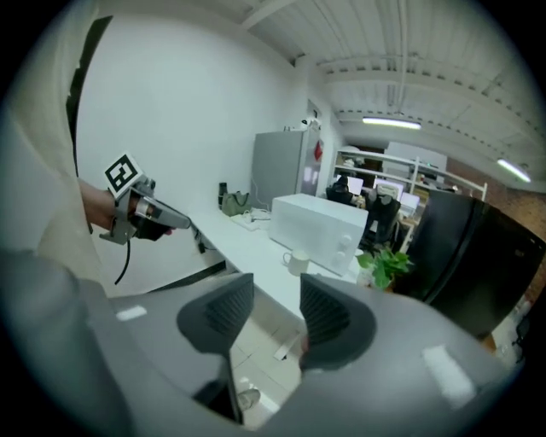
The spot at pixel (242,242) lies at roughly 70cm from the camera.
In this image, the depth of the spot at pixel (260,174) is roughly 122cm.
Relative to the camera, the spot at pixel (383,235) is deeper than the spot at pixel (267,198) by 32cm.
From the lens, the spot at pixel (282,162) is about 105cm away.
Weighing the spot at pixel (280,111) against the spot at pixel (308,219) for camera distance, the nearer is the spot at pixel (308,219).
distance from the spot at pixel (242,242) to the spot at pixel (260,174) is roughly 76cm
